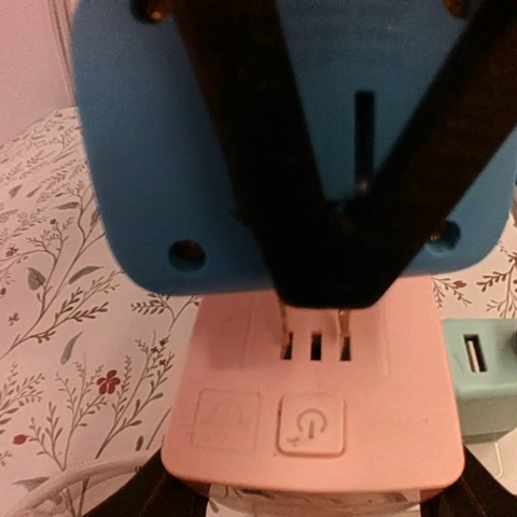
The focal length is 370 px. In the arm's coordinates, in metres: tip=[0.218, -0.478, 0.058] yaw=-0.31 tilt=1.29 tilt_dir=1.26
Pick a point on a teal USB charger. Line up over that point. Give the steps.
Teal USB charger: pixel (498, 388)
Going straight down, the gripper lands at: (312, 442)
Offset right in the picture ≈ 0.049 m
Offset up in the picture ≈ 0.005 m
Picture right, in the arm's axes = (cos(yaw), sin(yaw)) = (cos(-0.31), sin(-0.31)) = (0.952, -0.305)
Picture up, in the arm's axes = (-sin(yaw), cos(yaw)) = (0.305, 0.952)
Move = offset right × picture right + offset up × picture up = 0.049 × (0.952, -0.305) + 0.005 × (0.305, 0.952) = (0.048, -0.010) m
Target = tip + move = (0.218, -0.478) + (0.048, -0.010) = (0.266, -0.488) m
Length of the move = √(0.048² + (-0.010)²) = 0.049 m
Lined up to begin with (within 0.02 m)? 0.049 ≥ 0.02, so no
